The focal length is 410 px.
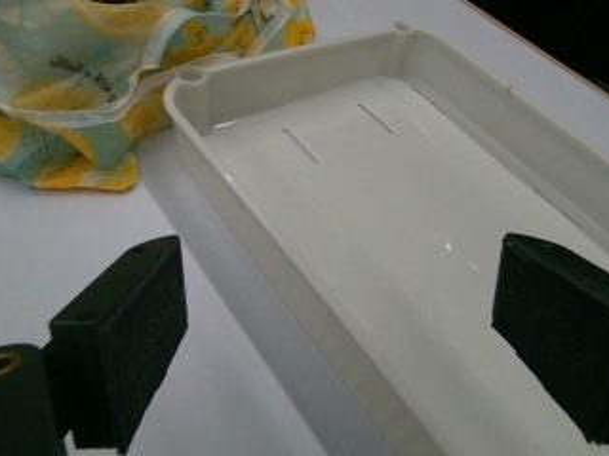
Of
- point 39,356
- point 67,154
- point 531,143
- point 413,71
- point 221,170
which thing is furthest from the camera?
point 413,71

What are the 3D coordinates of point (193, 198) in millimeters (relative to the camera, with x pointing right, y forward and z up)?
(-58, 214, 15)

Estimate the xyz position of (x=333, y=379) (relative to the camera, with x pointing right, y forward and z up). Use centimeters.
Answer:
(1.2, 17.2, -6.3)

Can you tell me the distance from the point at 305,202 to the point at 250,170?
3.7 cm

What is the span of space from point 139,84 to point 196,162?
0.158ft

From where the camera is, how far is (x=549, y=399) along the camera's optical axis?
181 millimetres

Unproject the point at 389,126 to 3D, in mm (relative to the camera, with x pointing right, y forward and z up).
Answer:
(57, 278, 69)

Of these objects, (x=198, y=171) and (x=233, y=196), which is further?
(x=198, y=171)

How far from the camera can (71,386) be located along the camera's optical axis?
65mm

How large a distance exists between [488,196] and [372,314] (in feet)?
0.391

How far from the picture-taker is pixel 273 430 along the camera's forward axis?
6.16 inches

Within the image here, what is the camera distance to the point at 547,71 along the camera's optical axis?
1.240ft

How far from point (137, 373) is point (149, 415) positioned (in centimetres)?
9.3

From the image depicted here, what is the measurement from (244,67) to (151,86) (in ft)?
0.173

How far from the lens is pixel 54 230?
0.617 feet

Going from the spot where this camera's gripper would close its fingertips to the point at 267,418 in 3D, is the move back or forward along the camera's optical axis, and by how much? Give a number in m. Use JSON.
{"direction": "forward", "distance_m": 0.046}

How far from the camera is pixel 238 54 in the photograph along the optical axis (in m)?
0.257

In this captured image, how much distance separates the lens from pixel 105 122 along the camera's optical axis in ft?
0.619

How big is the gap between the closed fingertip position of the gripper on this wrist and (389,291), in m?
0.097

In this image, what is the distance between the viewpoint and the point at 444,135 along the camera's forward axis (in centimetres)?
28.4

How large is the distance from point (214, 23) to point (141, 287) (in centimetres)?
19.5

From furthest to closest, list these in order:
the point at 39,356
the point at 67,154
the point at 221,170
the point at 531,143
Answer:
the point at 531,143 > the point at 67,154 > the point at 221,170 > the point at 39,356

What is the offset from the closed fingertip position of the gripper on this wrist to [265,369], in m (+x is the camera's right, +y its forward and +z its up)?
(-0.025, 0.057, -0.050)

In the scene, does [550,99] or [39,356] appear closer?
[39,356]

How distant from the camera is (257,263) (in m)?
0.191

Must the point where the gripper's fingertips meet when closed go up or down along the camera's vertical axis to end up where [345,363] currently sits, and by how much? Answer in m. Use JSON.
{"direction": "down", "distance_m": 0.044}
